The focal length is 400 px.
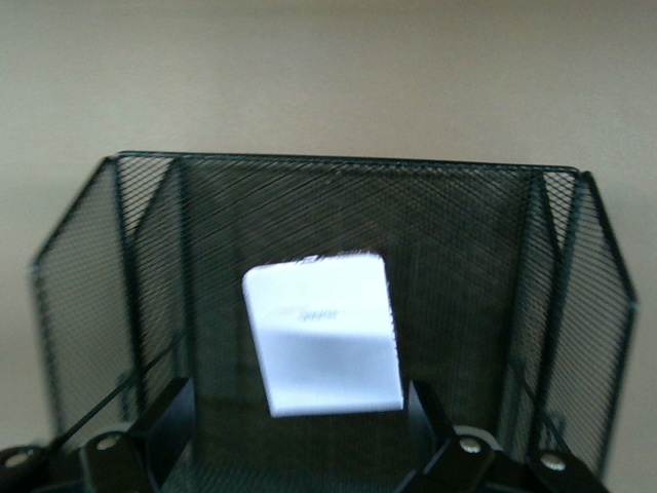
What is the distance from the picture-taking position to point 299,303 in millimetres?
206

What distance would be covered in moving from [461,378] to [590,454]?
0.125m

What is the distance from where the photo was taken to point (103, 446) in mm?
105

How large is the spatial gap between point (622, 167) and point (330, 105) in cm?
19.2

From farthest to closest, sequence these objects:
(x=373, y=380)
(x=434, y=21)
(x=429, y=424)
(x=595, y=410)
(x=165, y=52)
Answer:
1. (x=165, y=52)
2. (x=434, y=21)
3. (x=373, y=380)
4. (x=595, y=410)
5. (x=429, y=424)

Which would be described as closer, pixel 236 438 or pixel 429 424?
pixel 429 424

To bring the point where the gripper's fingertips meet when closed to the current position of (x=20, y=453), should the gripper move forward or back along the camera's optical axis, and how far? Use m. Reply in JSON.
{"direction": "back", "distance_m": 0.059}

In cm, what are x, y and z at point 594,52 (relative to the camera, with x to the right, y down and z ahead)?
(16.0, -11.9, 23.9)

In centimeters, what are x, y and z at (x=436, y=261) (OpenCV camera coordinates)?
(7.3, 0.9, 27.5)

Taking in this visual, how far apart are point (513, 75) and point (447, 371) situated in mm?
206

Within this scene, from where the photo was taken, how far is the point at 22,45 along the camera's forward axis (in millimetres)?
279

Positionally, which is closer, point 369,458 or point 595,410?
point 595,410

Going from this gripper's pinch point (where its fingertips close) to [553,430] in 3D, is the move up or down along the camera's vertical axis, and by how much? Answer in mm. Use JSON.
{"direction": "down", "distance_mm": 35}

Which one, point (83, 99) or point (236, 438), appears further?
point (236, 438)

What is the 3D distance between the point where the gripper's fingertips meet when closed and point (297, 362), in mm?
48

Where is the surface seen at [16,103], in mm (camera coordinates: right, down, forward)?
(-230, -106, 288)

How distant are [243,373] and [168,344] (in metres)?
0.061

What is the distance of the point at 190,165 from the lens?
28.0 cm

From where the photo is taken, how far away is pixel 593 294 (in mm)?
172

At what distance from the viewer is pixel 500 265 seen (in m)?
0.270

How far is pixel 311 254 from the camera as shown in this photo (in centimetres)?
28.4

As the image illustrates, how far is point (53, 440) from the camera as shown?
0.184 metres

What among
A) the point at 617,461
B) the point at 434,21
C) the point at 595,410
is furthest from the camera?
the point at 617,461

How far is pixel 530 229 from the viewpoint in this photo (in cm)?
25.9

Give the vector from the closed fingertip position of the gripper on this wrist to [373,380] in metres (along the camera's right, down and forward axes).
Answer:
(0.033, 0.010, 0.044)

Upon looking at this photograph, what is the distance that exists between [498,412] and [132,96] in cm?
34.9

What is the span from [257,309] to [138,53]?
200 millimetres
